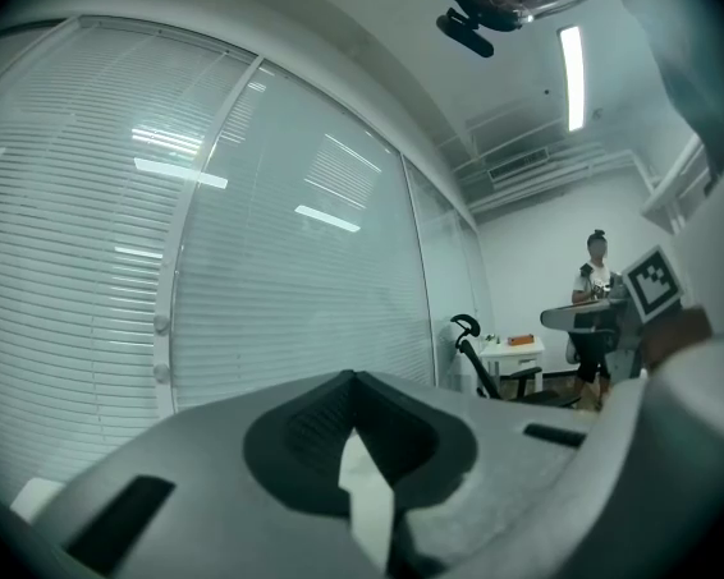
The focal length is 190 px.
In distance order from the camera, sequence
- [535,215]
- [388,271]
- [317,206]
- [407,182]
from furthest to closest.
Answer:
[535,215]
[407,182]
[388,271]
[317,206]

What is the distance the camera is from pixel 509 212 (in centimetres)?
247.2

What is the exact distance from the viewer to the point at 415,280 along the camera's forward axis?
1001 millimetres

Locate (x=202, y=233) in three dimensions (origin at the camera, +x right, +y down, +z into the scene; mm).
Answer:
(-376, -128, 365)

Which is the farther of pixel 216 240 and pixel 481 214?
pixel 481 214

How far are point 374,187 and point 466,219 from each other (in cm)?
189.7

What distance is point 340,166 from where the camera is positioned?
2.430ft

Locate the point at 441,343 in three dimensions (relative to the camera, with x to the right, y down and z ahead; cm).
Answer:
(48.9, 33.4, 112.3)

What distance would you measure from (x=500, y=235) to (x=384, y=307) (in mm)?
2850

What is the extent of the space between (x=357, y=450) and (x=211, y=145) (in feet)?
3.133

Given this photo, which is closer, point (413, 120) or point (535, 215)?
point (413, 120)

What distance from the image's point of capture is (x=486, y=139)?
1.901 meters

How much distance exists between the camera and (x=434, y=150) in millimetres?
1936

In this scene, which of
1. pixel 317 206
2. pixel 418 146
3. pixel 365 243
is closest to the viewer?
pixel 317 206

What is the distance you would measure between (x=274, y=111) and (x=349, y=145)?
400 mm

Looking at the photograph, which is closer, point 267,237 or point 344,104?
point 267,237

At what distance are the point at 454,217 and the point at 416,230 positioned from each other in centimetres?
107.8

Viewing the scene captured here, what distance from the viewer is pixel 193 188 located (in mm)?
344

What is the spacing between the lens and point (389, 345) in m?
0.770

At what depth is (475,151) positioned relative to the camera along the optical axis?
1935 millimetres

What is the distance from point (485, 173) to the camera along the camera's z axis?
7.371 ft

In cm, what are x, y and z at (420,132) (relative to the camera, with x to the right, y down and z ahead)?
(66.5, -175.7, 172.7)

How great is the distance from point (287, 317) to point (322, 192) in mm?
463
